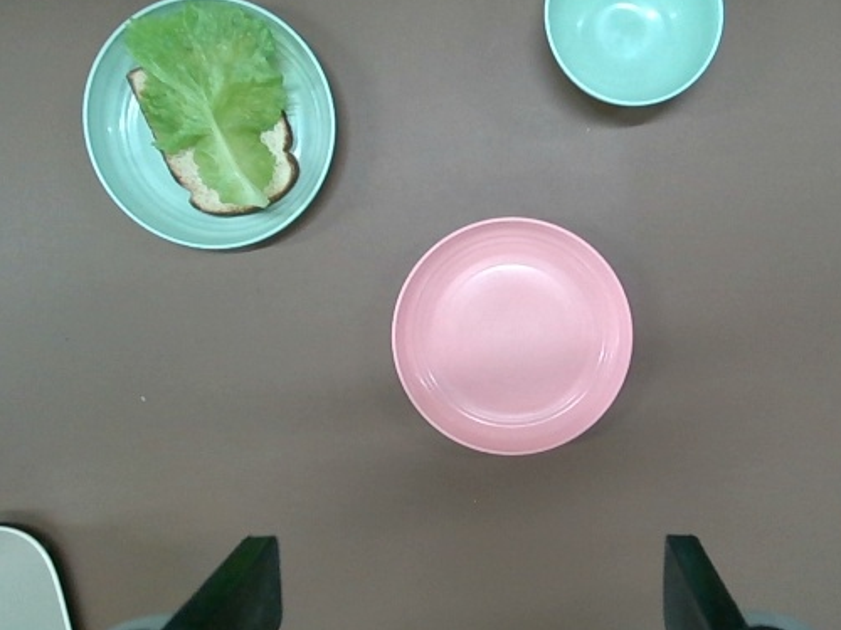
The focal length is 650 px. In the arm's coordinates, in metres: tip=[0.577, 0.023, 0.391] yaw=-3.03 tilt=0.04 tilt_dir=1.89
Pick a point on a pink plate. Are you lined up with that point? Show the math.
Pink plate: at (512, 315)
Spot straight below the gripper: (499, 319)
Error right in the image ≈ 0.011 m
Error up in the image ≈ 0.004 m
Image right, in the arm's axes = (cos(yaw), sin(yaw)) = (cos(-3.03), sin(-3.03)) = (-0.994, -0.111)
Image up, in the arm's axes = (-sin(yaw), cos(yaw)) = (0.111, -0.994)
Move = error right · image right + error up · image up = 0.011 · (-0.994, -0.111) + 0.004 · (0.111, -0.994) = (-0.010, -0.005) m
Goal = tip + move = (0.577, 0.023) + (-0.010, -0.005) = (0.567, 0.018) m
Distance to move = √((-0.010)² + (-0.005)²) = 0.011 m
Lined up (within 0.02 m)? 0.011 < 0.02, so yes
